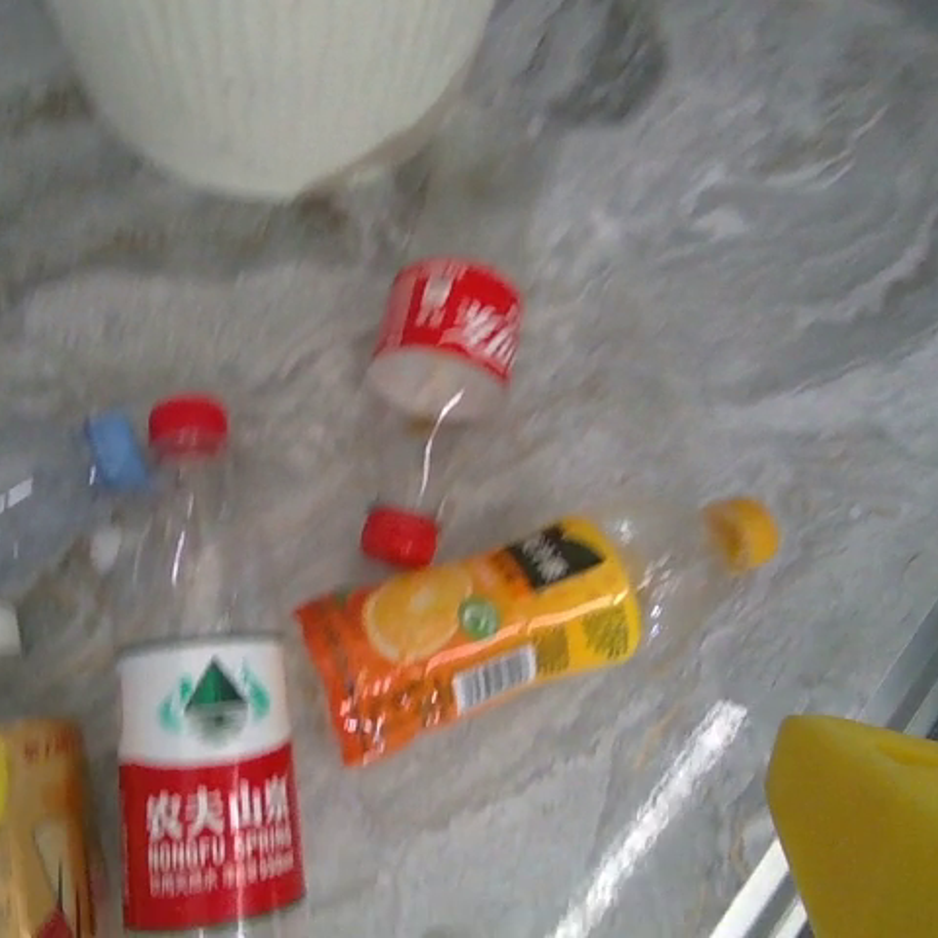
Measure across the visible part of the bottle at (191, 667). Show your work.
Actual span ≈ 5.6 cm
Endpoints: (120, 671), (282, 664)
Span in pixels = √((282 - 120)² + (671 - 664)²) = 162 px
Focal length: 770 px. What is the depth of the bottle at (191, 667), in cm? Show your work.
Depth = focal length × actual span / span in pixels = 770 × 5.6 / 162 = 26.6 cm
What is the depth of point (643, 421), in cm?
37.9
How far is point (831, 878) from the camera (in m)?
0.081
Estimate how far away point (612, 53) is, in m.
0.455
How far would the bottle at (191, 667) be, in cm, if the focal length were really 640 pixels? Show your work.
Depth = focal length × actual span / span in pixels = 640 × 5.6 / 162 = 22.1 cm
